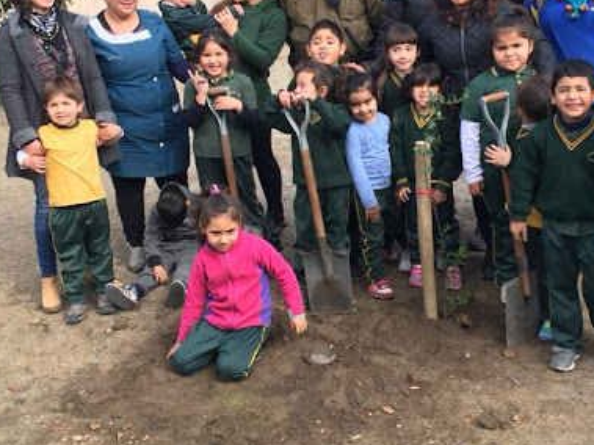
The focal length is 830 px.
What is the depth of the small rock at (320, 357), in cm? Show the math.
Edges: (305, 359), (336, 357)
True size: about 13.2 cm
Size in pixels = sqrt((336 - 305)^2 + (359 - 357)^2) = 31 px
Distance from the camera = focal length * true size / size in pixels = 830 * 13.2 / 31 = 353.4 cm
